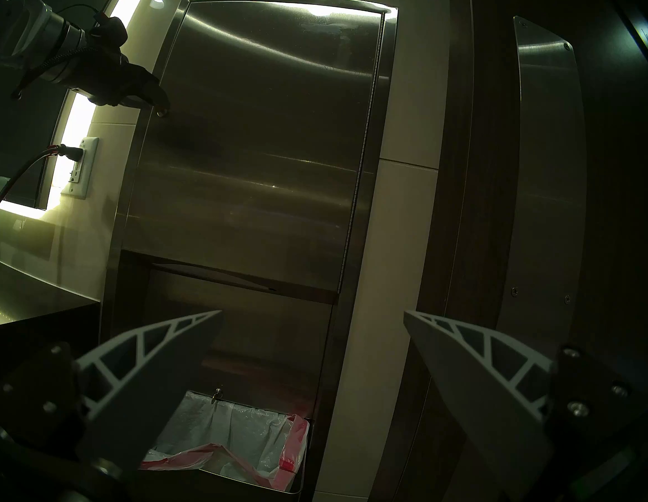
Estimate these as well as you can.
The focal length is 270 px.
Input: Where in the image do you see a white bin liner, and how far from the camera (in millimeters)?
Output: column 232, row 430, 498 millimeters
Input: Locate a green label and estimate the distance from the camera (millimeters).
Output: No green label in view.
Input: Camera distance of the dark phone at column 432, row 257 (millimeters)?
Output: Not in view.
Input: If I'm looking through this camera, how far away is the point at column 282, row 436 (millimeters)?
Output: Approximately 480 millimeters.
